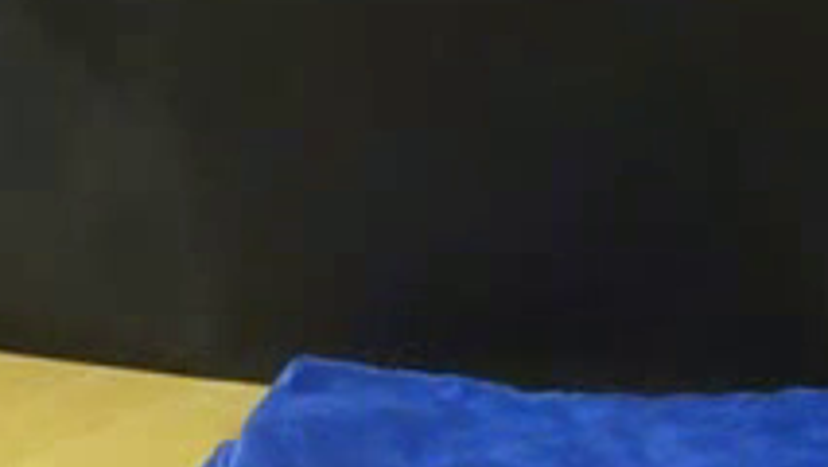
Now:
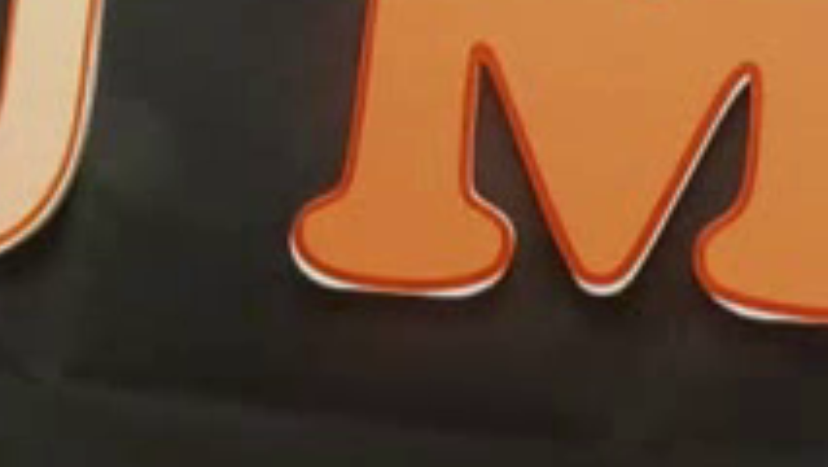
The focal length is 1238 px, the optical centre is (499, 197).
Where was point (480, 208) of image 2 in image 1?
out of view
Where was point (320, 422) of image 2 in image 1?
out of view
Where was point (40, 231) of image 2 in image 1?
out of view
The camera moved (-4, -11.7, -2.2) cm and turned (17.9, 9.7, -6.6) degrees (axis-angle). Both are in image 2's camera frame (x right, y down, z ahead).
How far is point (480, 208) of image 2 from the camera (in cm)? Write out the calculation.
In image 1: out of view, so can't triangulate
Depth ≈ 59.4 cm
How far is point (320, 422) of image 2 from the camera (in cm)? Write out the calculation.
In image 1: out of view, so can't triangulate
Depth ≈ 60.9 cm
